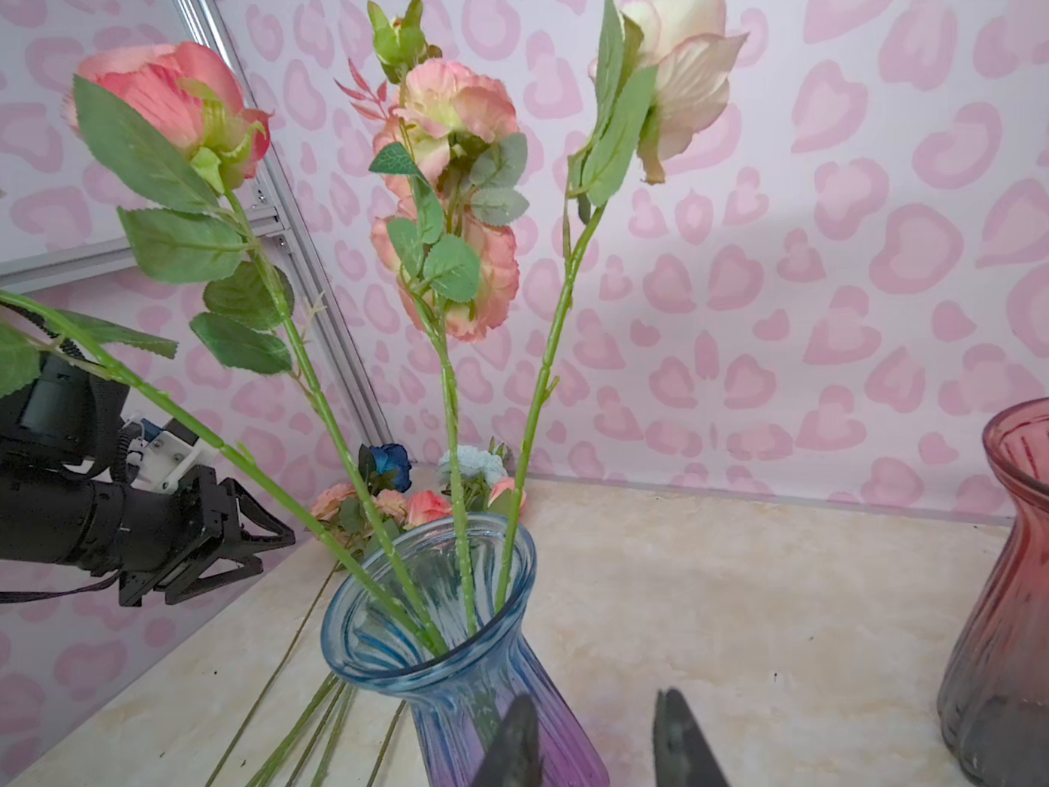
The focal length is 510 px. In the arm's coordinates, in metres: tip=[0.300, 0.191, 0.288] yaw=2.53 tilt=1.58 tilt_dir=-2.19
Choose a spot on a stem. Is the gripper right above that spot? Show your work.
Stem: pixel (59, 321)
Going straight down, the gripper lands: below the picture
Gap right in the picture ≈ -0.189 m
Gap up in the picture ≈ 0.132 m
Picture right, in the arm's axes = (cos(yaw), sin(yaw)) = (cos(2.53), sin(2.53)) = (-0.819, 0.574)
Picture up, in the arm's axes = (-sin(yaw), cos(yaw)) = (-0.574, -0.819)
Move = gap right × picture right + gap up × picture up = -0.189 × (-0.819, 0.574) + 0.132 × (-0.574, -0.819) = (0.079, -0.217) m
New position = tip + move = (0.300, 0.191) + (0.079, -0.217) = (0.379, -0.026) m
Length of the move = √(0.079² + (-0.217)²) = 0.231 m
Lined up (within 0.02 m)? 0.231 ≥ 0.02, so no
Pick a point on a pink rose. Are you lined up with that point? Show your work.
Pink rose: pixel (159, 77)
Going straight down, the gripper lands: below the picture
Gap right in the picture ≈ -0.172 m
Gap up in the picture ≈ 0.228 m
Picture right, in the arm's axes = (cos(yaw), sin(yaw)) = (cos(2.53), sin(2.53)) = (-0.819, 0.574)
Picture up, in the arm's axes = (-sin(yaw), cos(yaw)) = (-0.574, -0.819)
Move = gap right × picture right + gap up × picture up = -0.172 × (-0.819, 0.574) + 0.228 × (-0.574, -0.819) = (0.010, -0.285) m
New position = tip + move = (0.300, 0.191) + (0.010, -0.285) = (0.310, -0.094) m
Length of the move = √(0.010² + (-0.285)²) = 0.285 m
Lined up (within 0.02 m)? 0.285 ≥ 0.02, so no
